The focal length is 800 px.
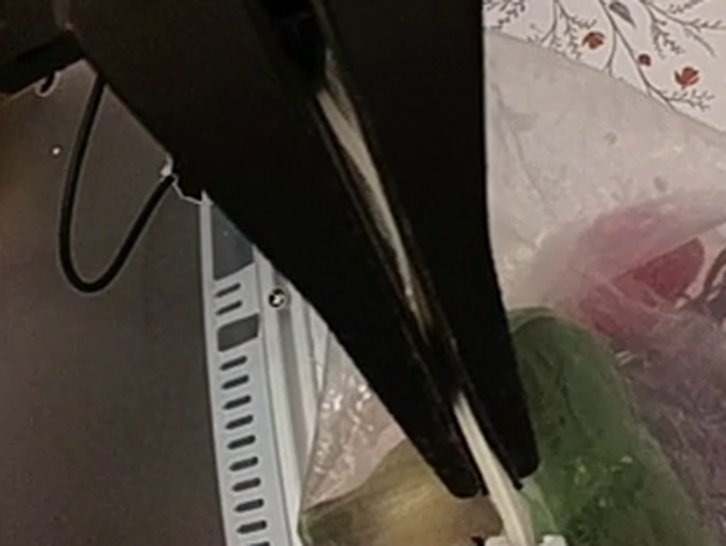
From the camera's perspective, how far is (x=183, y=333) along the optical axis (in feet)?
1.50

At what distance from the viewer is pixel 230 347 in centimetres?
43.5

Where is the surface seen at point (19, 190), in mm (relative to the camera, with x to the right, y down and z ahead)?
(-275, -57, 598)

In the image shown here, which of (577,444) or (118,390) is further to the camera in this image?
(118,390)

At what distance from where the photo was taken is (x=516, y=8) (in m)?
0.42

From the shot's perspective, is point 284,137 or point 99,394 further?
point 99,394

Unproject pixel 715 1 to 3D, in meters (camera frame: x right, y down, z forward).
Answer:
(0.178, -0.138, 0.362)

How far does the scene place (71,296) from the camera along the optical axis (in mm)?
520

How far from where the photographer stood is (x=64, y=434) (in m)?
0.48

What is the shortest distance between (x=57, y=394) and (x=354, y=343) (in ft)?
1.48

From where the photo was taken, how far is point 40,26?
9.0cm

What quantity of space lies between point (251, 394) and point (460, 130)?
34.9cm

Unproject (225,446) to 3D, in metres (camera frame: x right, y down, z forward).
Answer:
(-0.074, 0.091, 0.414)

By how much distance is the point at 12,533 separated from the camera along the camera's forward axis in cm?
47.6

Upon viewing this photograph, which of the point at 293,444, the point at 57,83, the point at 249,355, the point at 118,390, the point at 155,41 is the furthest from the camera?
the point at 57,83

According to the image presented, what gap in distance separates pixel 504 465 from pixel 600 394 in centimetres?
2.6

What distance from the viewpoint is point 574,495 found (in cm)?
11.0

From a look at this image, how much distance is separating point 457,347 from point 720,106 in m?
0.31

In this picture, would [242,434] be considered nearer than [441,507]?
No

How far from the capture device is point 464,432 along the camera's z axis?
0.328 ft

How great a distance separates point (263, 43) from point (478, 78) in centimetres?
2.3

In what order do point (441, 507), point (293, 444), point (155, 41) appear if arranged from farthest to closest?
point (293, 444), point (441, 507), point (155, 41)

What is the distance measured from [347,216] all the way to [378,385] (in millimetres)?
22
